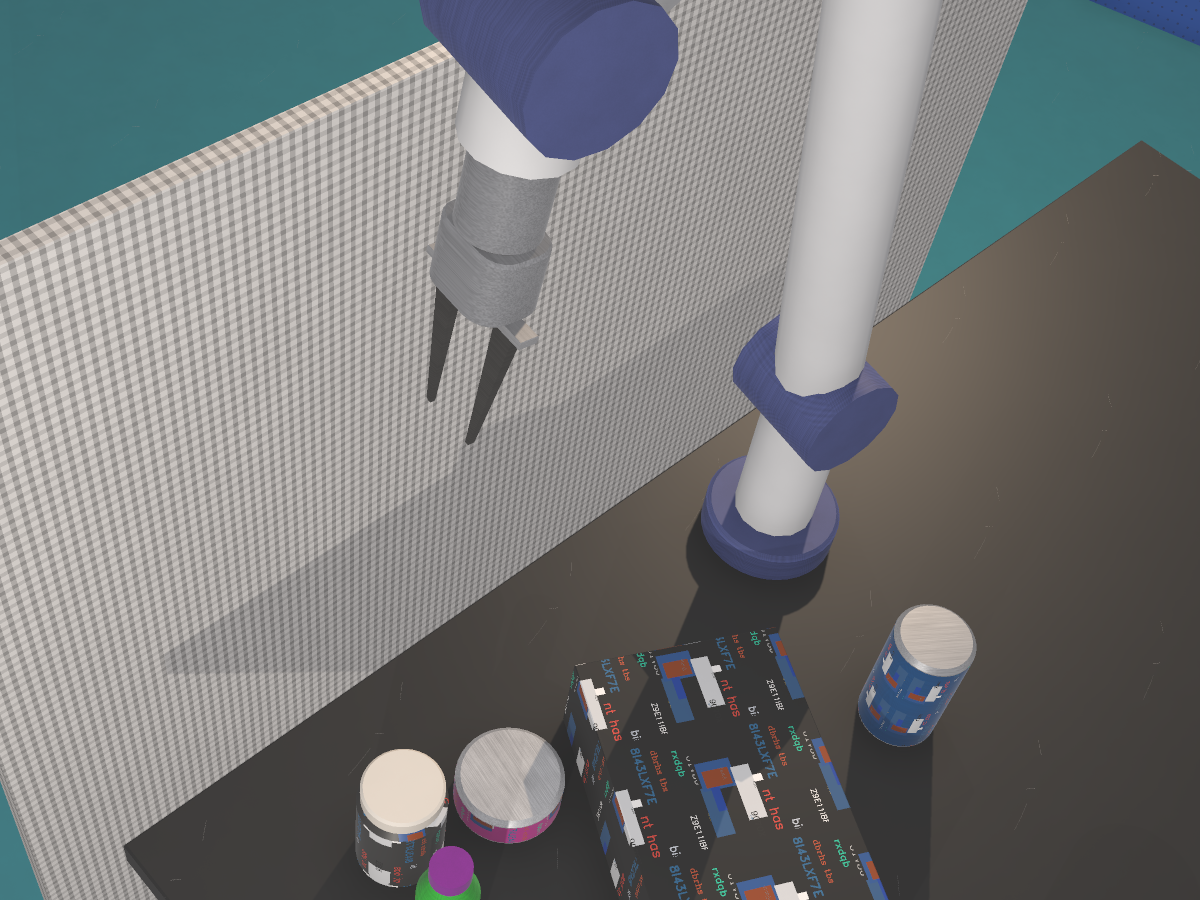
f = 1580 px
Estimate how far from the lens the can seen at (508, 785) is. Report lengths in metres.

1.21 m

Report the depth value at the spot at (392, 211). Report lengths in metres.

1.27 m

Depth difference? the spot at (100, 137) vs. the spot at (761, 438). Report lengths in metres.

1.24 m

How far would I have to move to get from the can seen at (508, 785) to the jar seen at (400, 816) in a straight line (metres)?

0.12 m

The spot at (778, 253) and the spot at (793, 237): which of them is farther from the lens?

The spot at (778, 253)

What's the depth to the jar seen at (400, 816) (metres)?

1.11 m

